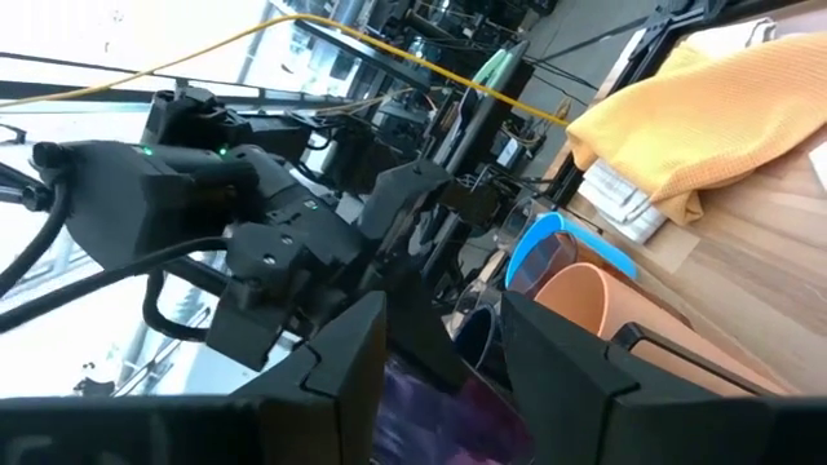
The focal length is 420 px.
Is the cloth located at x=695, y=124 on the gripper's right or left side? right
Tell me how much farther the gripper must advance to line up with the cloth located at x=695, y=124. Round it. 34 cm
